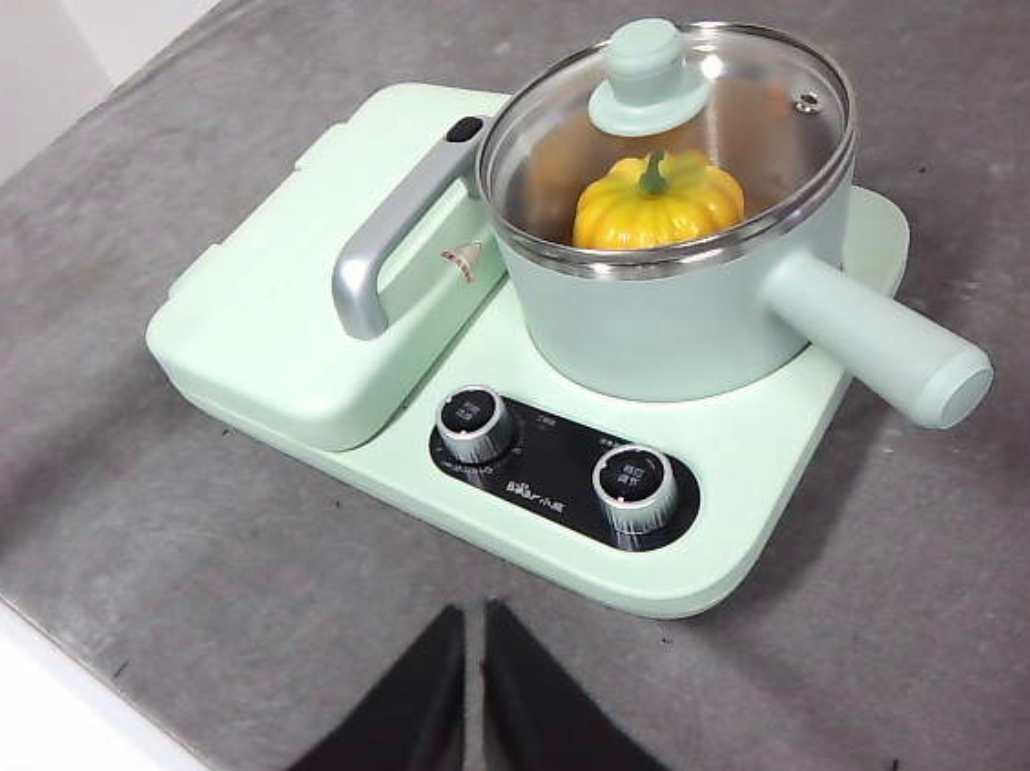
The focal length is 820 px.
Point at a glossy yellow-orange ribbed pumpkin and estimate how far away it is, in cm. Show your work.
Position in the image: (657, 205)
Edges: (575, 210), (743, 189)
Apparent span = √((743 − 575)² + (210 − 189)²) = 169 px
True span ≈ 7.9 cm
Distance = focal length × true span ÷ apparent span = 820 × 7.9 ÷ 169 = 38.3 cm
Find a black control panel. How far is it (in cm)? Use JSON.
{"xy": [551, 478], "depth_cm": 36.7}
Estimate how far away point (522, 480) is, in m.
0.372
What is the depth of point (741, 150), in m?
0.378
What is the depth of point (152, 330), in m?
0.475
